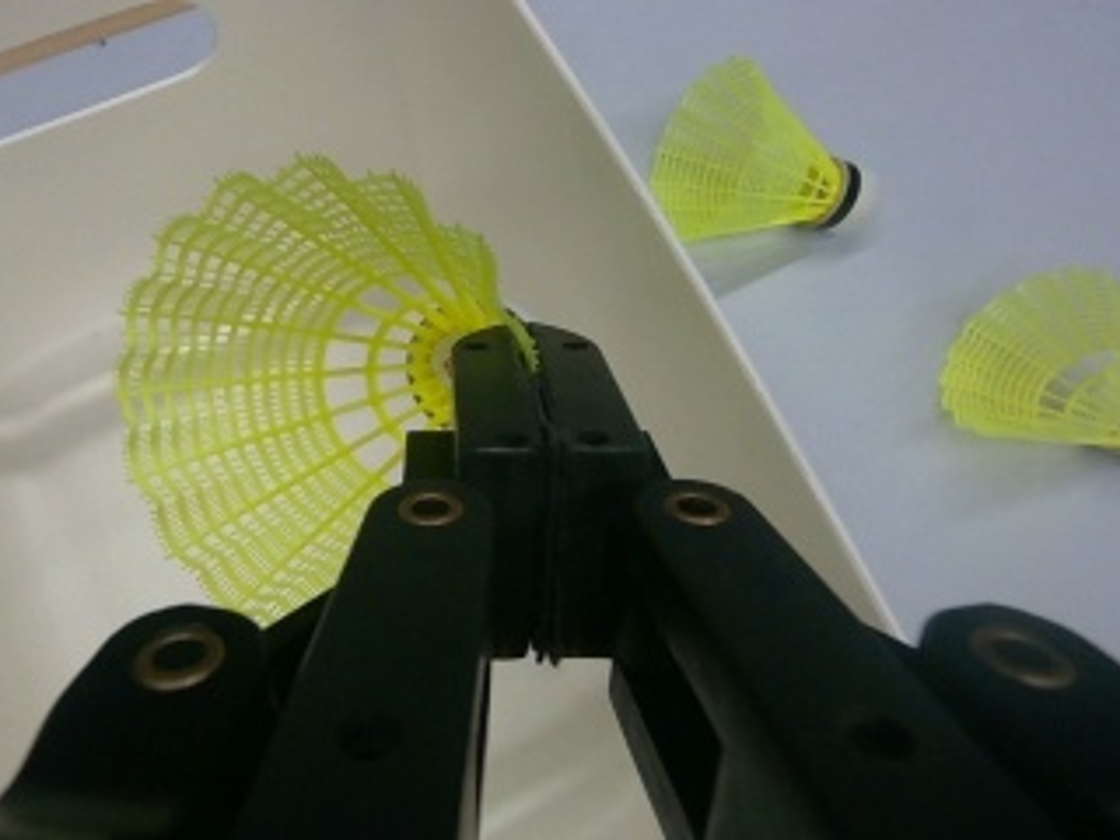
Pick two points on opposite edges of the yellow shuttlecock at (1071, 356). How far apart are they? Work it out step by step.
True size ≈ 5.8 cm
Edge pixels: (1059, 439), (1085, 270)
Size in pixels = √((1085 − 1059)² + (439 − 270)²) = 171 px
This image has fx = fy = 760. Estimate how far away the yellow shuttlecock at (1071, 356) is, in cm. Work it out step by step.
Depth = focal length × true size ÷ size in pixels = 760 × 5.8 ÷ 171 = 25.8 cm
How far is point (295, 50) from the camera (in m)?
0.205
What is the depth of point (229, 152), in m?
0.229
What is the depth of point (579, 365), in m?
0.116
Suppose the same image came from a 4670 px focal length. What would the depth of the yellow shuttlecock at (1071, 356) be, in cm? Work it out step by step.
Depth = focal length × true size ÷ size in pixels = 4670 × 5.8 ÷ 171 = 158.4 cm
